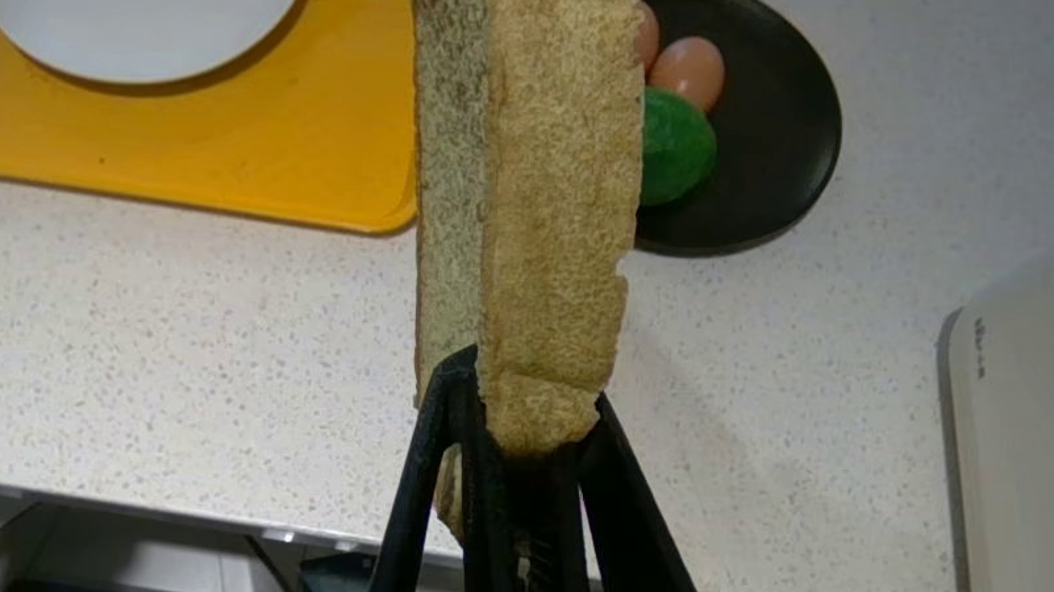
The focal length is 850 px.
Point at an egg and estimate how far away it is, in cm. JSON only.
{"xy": [684, 73], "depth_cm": 49.4}
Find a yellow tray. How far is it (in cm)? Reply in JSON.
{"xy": [270, 138], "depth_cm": 51.3}
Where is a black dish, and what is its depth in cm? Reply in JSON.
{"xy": [773, 116], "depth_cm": 53.0}
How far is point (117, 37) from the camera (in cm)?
51.5
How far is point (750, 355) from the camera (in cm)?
48.9
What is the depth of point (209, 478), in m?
0.45
